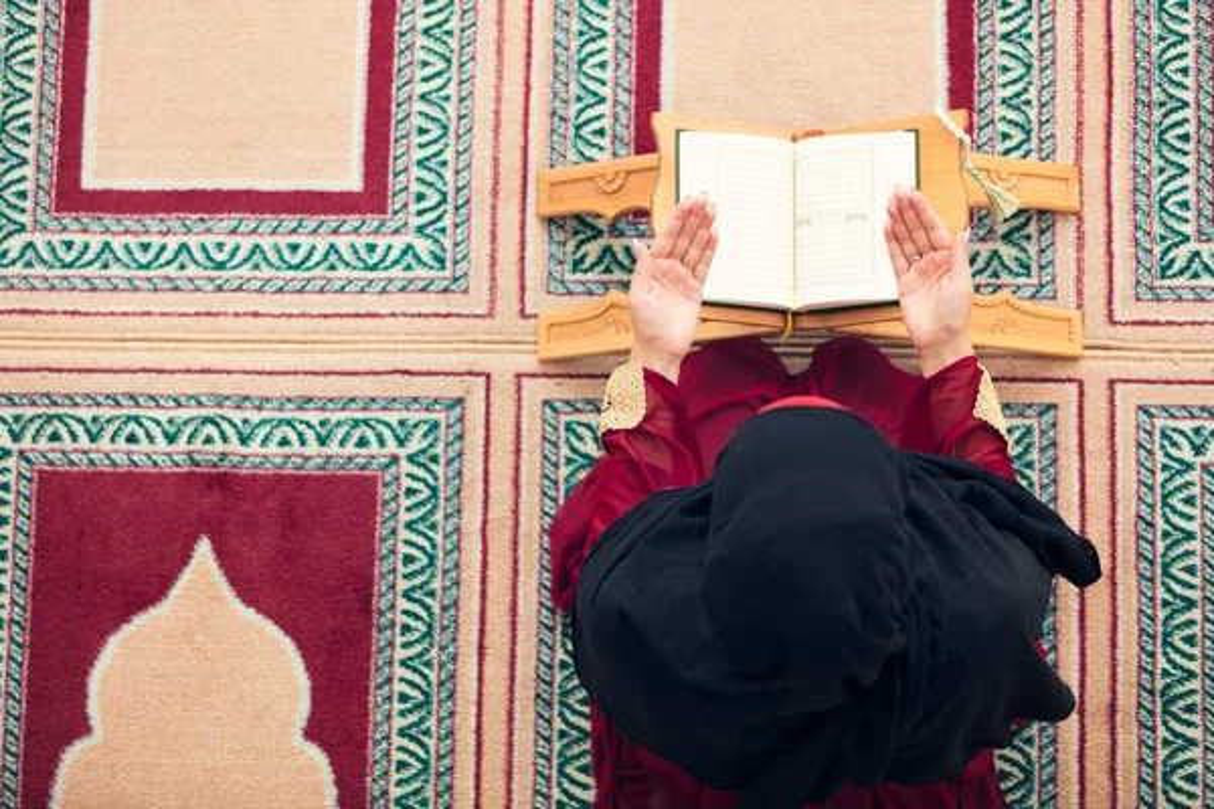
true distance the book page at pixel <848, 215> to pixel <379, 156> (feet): 2
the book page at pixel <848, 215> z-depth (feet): 6
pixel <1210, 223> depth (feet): 6
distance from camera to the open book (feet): 6
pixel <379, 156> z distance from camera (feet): 7
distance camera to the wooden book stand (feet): 6
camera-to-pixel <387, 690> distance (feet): 6
